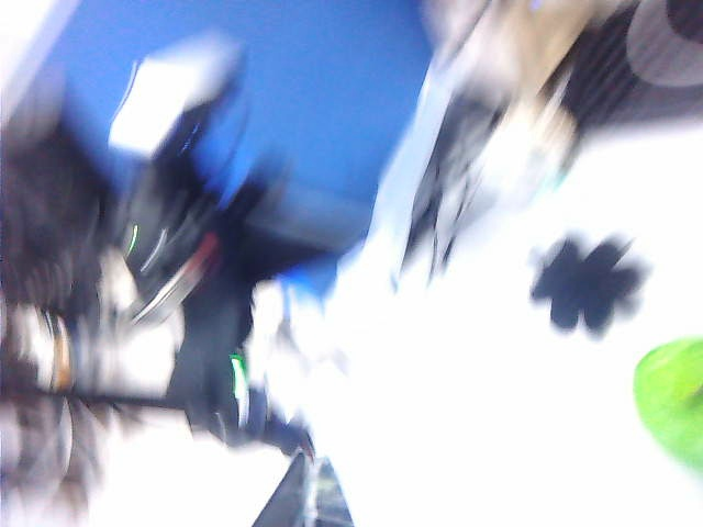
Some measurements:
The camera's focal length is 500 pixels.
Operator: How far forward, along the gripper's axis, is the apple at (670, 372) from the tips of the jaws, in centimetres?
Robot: 13.7cm
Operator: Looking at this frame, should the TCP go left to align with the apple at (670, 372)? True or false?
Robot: false
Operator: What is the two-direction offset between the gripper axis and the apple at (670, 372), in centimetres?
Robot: right by 17.1cm and down by 10.7cm
